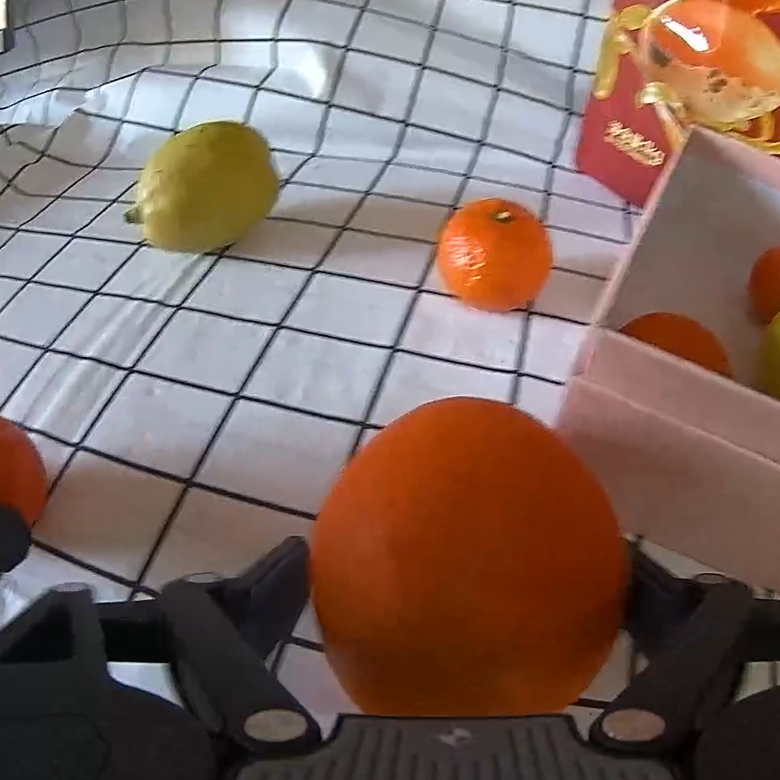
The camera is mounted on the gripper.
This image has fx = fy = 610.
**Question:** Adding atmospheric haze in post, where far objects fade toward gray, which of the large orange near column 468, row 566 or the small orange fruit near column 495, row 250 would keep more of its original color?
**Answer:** the large orange

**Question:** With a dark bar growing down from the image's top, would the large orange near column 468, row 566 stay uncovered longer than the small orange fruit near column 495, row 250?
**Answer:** yes

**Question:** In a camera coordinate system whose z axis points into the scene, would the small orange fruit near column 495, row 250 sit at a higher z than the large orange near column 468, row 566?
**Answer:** yes

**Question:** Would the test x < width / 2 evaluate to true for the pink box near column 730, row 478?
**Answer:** no

